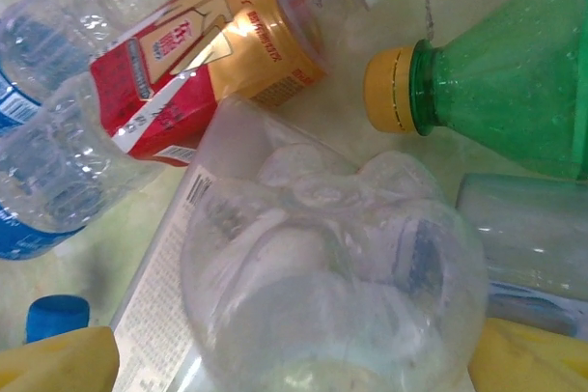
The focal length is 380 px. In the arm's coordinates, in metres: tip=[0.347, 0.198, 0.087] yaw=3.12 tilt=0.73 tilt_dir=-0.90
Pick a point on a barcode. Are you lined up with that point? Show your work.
Barcode: at (15, 107)
Spot straight below the gripper: (290, 341)
Error right in the picture ≈ -0.180 m
Error up in the picture ≈ 0.101 m
Picture right, in the arm's axes = (cos(yaw), sin(yaw)) = (cos(3.12), sin(3.12)) = (-1.000, 0.022)
Picture up, in the arm's axes = (-sin(yaw), cos(yaw)) = (-0.022, -1.000)
Move = error right × picture right + error up × picture up = -0.180 × (-1.000, 0.022) + 0.101 × (-0.022, -1.000) = (0.178, -0.105) m
Goal = tip + move = (0.347, 0.198) + (0.178, -0.105) = (0.525, 0.093) m
Length of the move = √(0.178² + (-0.105)²) = 0.207 m
Lined up (within 0.02 m)? 0.207 ≥ 0.02, so no
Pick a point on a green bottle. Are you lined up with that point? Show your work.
Green bottle: at (419, 83)
Spot straight below the gripper: (290, 341)
Error right in the picture ≈ 0.028 m
Error up in the picture ≈ 0.073 m
Picture right, in the arm's axes = (cos(yaw), sin(yaw)) = (cos(3.12), sin(3.12)) = (-1.000, 0.022)
Picture up, in the arm's axes = (-sin(yaw), cos(yaw)) = (-0.022, -1.000)
Move = error right × picture right + error up × picture up = 0.028 × (-1.000, 0.022) + 0.073 × (-0.022, -1.000) = (-0.030, -0.072) m
Goal = tip + move = (0.347, 0.198) + (-0.030, -0.072) = (0.317, 0.126) m
Length of the move = √((-0.030)² + (-0.072)²) = 0.078 m
Lined up (within 0.02 m)? 0.078 ≥ 0.02, so no
